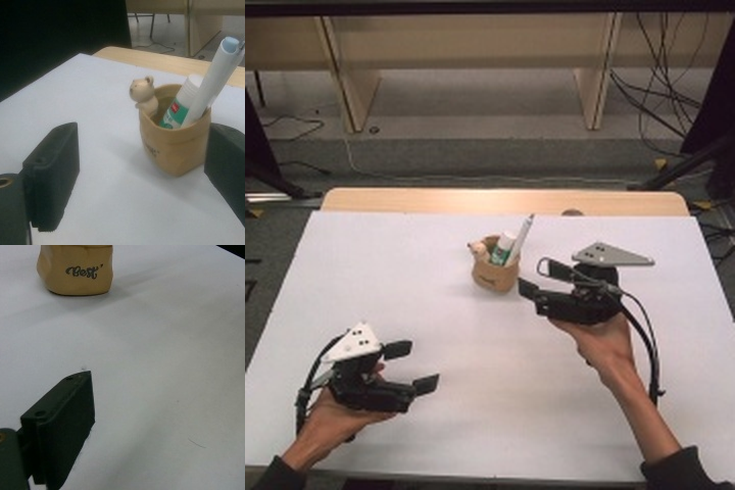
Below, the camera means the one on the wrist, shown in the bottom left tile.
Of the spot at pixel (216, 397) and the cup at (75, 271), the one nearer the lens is the spot at pixel (216, 397).
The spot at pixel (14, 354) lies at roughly 0.20 m from the camera.
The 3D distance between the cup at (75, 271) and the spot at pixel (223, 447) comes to 0.22 m.
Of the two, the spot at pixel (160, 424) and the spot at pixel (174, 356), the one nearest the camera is the spot at pixel (160, 424).
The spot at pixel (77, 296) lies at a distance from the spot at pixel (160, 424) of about 0.19 m.
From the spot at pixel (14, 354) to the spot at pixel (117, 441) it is 0.11 m.
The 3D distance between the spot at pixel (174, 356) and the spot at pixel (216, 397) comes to 0.06 m.
